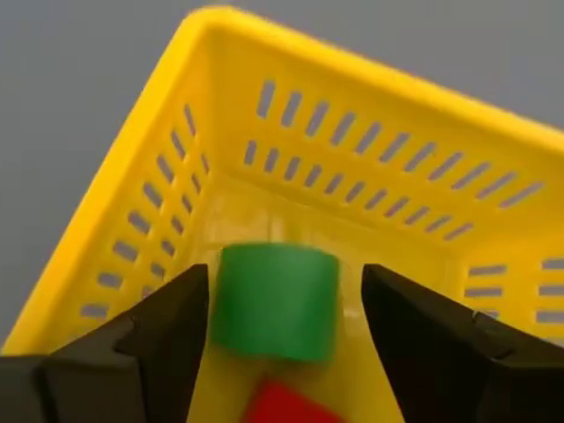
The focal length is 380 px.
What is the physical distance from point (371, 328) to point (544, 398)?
51 mm

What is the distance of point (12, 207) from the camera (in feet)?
0.33

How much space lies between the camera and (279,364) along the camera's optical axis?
0.12 metres

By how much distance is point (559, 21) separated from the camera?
0.15 metres

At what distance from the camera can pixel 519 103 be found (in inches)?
5.47

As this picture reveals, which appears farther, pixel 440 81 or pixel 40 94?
pixel 440 81

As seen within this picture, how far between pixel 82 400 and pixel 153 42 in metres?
0.11

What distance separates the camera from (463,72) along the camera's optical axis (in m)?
0.14

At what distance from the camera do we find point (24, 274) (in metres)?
0.10

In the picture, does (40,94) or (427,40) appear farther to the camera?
(427,40)

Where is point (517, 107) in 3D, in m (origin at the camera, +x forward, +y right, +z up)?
(0.139, 0.081, 0.036)

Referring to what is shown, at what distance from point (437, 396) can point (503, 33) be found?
13.3cm

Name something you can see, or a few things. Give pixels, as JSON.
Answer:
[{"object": "red block", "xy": [275, 404]}]

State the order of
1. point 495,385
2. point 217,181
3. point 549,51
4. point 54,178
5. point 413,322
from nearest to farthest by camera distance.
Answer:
point 495,385
point 413,322
point 54,178
point 217,181
point 549,51

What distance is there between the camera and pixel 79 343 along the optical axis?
0.06m

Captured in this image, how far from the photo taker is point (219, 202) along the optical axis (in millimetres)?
124

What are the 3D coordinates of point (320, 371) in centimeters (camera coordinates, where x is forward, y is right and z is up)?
(12.0, 1.2, -5.0)

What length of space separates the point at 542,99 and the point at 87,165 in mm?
154
